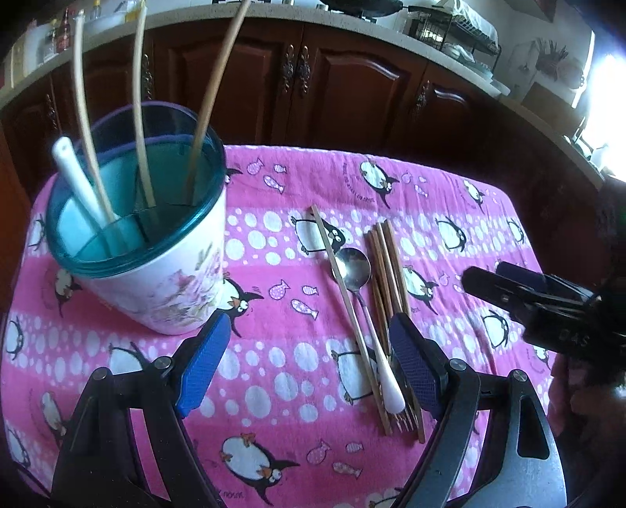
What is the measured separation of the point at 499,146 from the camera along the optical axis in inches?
25.92

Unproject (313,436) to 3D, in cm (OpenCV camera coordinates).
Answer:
(0.3, 13.1, 13.9)

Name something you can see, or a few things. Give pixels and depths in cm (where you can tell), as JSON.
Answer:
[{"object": "metal spoon", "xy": [351, 270], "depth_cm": 23.2}, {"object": "white floral holder", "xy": [172, 288], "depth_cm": 11.0}, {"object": "white-handled utensil", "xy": [78, 176]}]

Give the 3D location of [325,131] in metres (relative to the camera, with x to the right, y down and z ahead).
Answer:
(0.050, -0.395, 0.693)

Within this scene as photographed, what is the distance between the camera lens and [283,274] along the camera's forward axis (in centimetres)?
22.0

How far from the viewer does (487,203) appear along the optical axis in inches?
12.88

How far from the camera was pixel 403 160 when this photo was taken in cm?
82.6

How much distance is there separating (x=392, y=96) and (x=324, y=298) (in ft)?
2.37

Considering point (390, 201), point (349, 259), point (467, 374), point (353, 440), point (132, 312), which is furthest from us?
point (390, 201)

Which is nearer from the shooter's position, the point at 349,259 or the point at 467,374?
the point at 467,374

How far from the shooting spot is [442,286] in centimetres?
24.8

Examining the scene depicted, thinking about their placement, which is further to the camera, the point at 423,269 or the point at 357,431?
the point at 423,269

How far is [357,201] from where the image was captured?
274 mm

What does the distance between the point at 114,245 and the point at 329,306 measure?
17.5 centimetres

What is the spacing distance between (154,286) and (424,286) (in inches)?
9.75

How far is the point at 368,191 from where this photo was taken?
27.7 cm

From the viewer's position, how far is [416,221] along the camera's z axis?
28.9 cm

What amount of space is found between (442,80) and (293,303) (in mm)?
858
